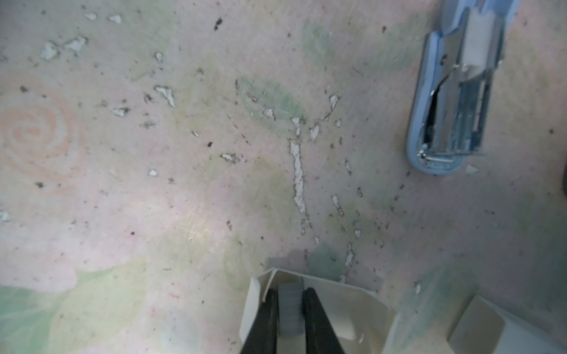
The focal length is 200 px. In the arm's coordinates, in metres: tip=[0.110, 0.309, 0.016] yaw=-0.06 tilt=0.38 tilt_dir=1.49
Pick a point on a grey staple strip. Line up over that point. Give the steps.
Grey staple strip: pixel (289, 309)
Spot straight below the gripper: (285, 299)
Gap right in the image ≈ 0.002 m
Gap up in the image ≈ 0.000 m
Image right, in the arm's axes = (cos(yaw), sin(yaw)) = (cos(-0.06), sin(-0.06)) = (0.998, -0.060)
Image up, in the arm's axes = (-sin(yaw), cos(yaw)) = (0.060, 0.998)
Move = gap right * image right + gap up * image up = 0.002 * (0.998, -0.060) + 0.000 * (0.060, 0.998) = (0.002, 0.000) m
New position = tip + move = (0.110, 0.309) + (0.002, 0.000) = (0.112, 0.309) m
Distance to move = sqrt(0.002^2 + 0.000^2) = 0.002 m
Lined up to begin with (within 0.02 m)? 0.002 < 0.02, so yes
